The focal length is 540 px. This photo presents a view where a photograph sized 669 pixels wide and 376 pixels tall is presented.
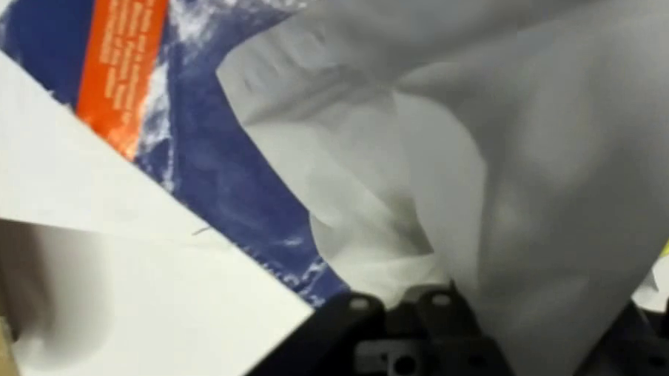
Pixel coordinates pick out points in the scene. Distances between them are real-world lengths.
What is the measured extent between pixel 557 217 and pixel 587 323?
0.03 metres

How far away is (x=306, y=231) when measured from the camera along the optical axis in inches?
8.67

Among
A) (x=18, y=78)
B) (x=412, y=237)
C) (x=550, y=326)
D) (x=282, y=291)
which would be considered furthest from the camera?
(x=282, y=291)

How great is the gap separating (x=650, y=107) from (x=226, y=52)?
0.14 m

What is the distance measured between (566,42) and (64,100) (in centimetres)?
17.8

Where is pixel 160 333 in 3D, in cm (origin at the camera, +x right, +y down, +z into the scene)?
(-9.1, 7.7, 29.5)

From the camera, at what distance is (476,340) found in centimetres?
9.8

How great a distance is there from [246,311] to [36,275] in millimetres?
105

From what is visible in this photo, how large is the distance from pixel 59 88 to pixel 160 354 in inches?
6.03

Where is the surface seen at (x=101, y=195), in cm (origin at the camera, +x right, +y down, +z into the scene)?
(-9.4, 0.3, 23.3)

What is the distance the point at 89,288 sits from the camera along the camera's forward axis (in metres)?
0.29

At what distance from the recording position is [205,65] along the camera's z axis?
0.20 m

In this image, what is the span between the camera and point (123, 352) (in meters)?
0.30

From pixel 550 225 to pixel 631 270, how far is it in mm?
22

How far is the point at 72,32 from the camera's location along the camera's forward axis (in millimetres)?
205

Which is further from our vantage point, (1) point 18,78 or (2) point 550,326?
(1) point 18,78

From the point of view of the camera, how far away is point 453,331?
10.8 centimetres

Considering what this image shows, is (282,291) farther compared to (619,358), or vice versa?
(282,291)

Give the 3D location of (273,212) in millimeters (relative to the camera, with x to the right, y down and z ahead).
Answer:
(-24, 10, 218)

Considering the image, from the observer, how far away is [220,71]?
19.1 cm

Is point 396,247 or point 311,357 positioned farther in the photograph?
point 396,247

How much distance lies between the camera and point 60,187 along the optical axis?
0.23m

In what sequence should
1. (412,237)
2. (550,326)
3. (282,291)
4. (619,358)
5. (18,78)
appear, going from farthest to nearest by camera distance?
1. (282,291)
2. (18,78)
3. (412,237)
4. (550,326)
5. (619,358)
